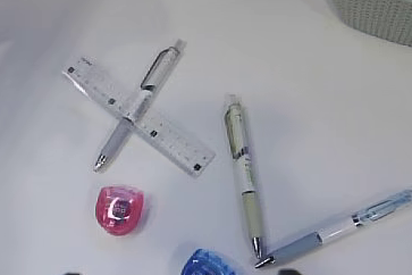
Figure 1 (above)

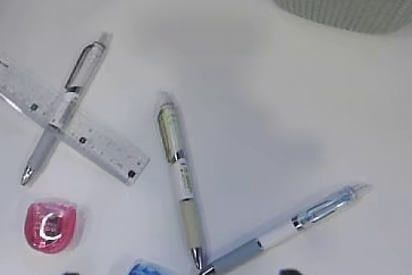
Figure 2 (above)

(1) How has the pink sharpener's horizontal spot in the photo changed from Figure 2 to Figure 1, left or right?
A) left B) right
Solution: B
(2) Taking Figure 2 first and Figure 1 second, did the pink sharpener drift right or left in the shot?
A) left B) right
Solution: B
